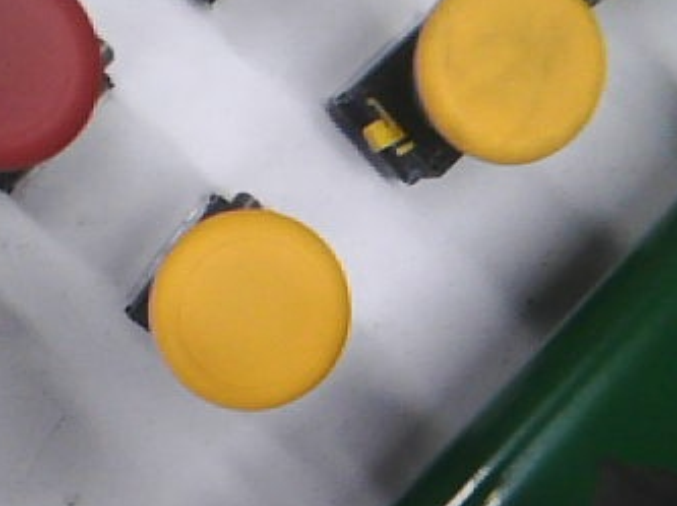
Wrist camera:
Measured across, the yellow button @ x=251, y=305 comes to 37 millimeters.
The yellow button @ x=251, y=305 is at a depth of 186 millimeters.
